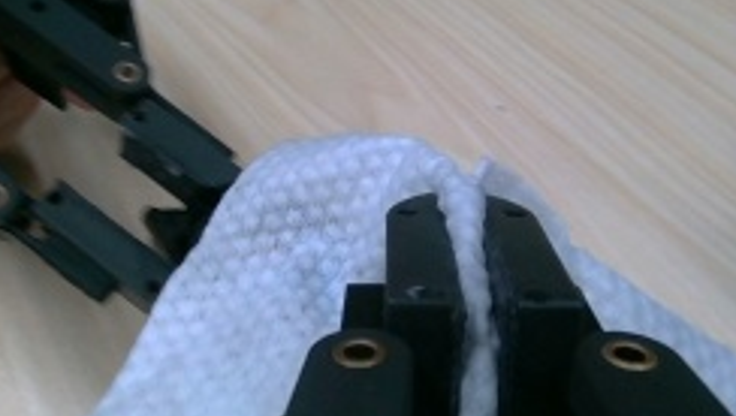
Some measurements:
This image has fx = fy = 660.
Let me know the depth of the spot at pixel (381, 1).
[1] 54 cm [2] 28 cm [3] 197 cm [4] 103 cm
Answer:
2
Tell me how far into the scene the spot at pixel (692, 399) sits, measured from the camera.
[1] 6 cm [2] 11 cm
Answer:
1
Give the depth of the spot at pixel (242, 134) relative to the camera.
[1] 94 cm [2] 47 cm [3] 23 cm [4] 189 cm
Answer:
3
